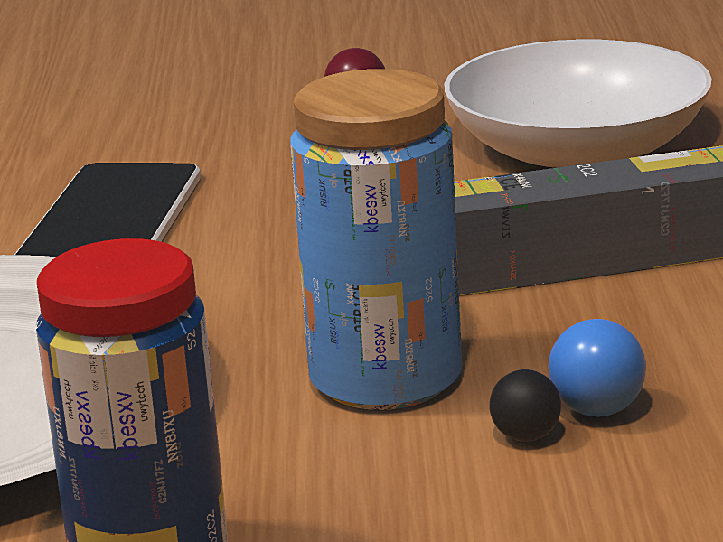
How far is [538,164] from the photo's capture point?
113.2cm

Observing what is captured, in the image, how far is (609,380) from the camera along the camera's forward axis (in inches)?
33.38

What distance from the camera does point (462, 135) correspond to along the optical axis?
1.199 m

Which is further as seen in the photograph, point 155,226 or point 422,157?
point 155,226

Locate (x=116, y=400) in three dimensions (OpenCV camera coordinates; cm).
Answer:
(-9.0, 4.7, 72.3)

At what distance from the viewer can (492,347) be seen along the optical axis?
3.083ft

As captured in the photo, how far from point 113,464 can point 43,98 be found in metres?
0.613

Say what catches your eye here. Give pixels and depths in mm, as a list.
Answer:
- ball [525,405]: 838 mm

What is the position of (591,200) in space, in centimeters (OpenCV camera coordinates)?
(11.5, -3.5, 98.5)

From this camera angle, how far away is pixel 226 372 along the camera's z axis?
93.2 cm

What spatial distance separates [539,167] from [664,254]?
156 millimetres

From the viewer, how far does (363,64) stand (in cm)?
122.5

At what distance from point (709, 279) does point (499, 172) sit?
7.34 inches

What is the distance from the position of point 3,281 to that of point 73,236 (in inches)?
3.02

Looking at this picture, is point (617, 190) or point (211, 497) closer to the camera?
point (211, 497)

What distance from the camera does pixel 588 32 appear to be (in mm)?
1366

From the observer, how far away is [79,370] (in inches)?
28.38
